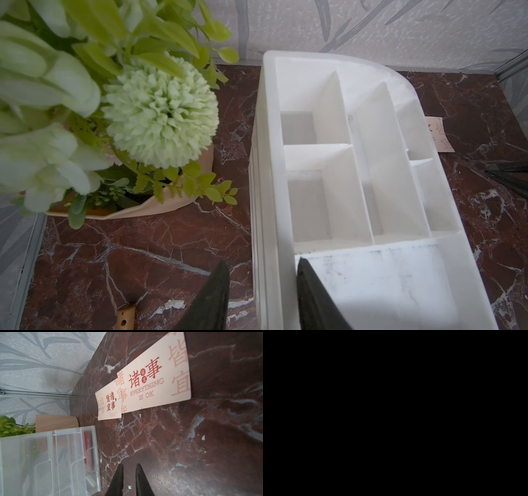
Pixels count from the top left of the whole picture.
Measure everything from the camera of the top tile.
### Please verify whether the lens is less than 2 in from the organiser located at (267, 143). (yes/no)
No.

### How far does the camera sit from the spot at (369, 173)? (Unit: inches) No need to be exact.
Depth: 7 in.

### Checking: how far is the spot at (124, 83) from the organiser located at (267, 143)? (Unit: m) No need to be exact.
Close to 0.08 m.

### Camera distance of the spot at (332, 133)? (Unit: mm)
Roughly 166 mm from the viewpoint.

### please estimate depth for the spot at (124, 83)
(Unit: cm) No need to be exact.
It's about 9 cm away.

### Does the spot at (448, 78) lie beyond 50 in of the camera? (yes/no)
No.

